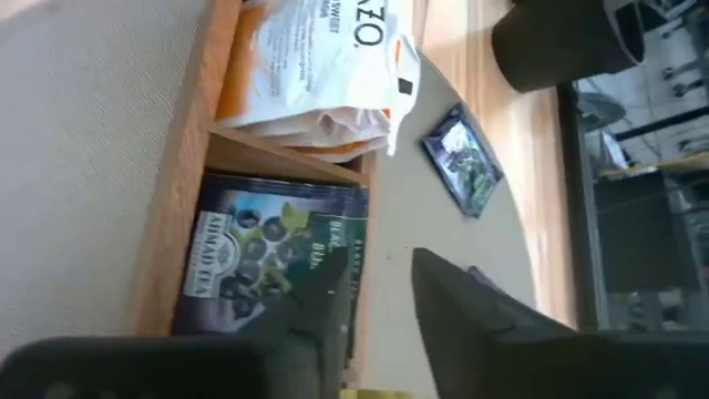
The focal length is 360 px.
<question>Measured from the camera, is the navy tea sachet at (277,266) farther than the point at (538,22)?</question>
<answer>nope</answer>
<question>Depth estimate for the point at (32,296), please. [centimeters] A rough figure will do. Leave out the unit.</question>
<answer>12</answer>
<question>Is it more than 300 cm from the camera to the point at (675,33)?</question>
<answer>yep</answer>
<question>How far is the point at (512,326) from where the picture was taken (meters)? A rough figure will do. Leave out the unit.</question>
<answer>0.06</answer>
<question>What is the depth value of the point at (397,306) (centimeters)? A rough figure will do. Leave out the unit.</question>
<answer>22</answer>
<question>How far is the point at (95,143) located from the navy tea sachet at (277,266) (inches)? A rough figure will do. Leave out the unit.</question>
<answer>3</answer>
